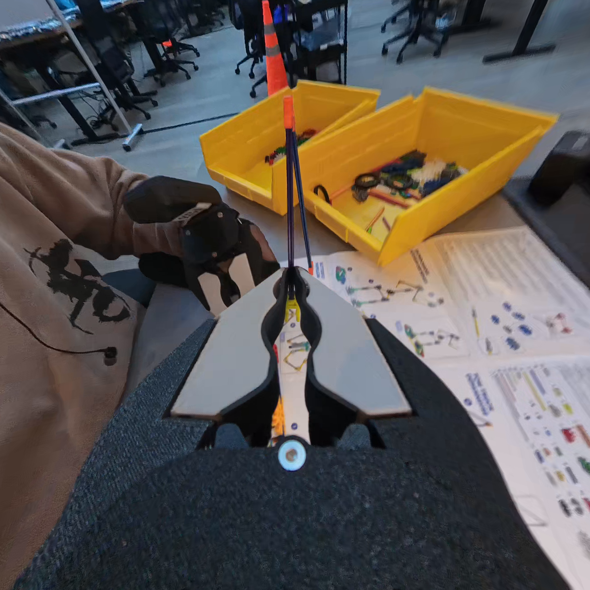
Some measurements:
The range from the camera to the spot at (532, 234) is 34.6 cm.
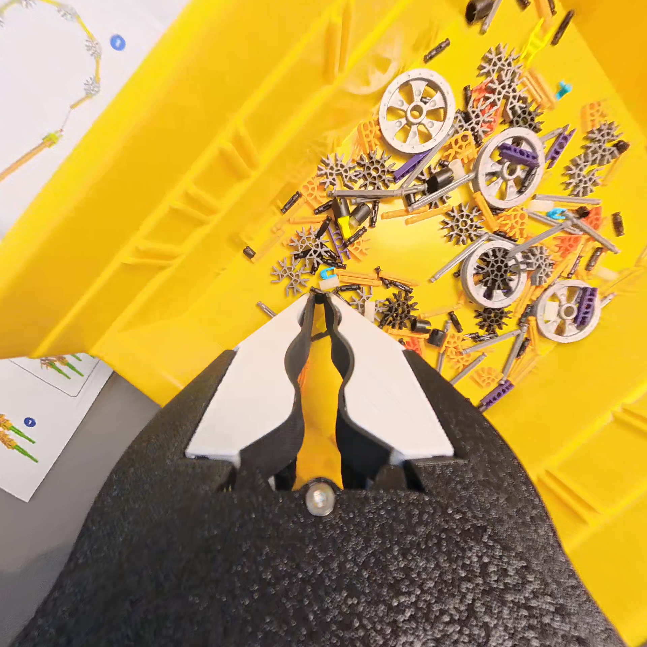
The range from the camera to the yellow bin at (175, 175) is 7.7 cm.
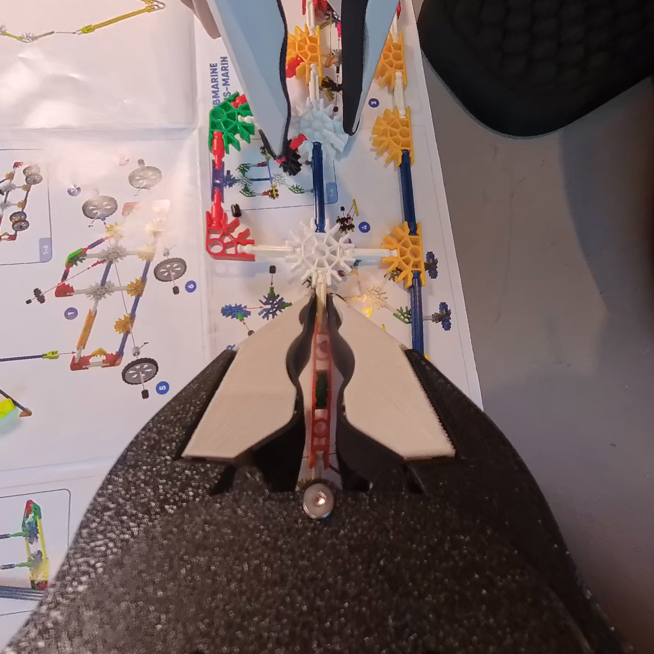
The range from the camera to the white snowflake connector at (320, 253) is 15.1 cm.
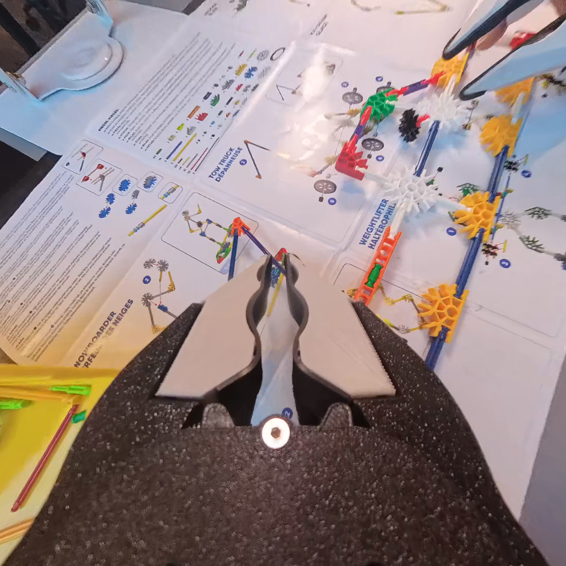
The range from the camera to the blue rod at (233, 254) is 18.2 cm.
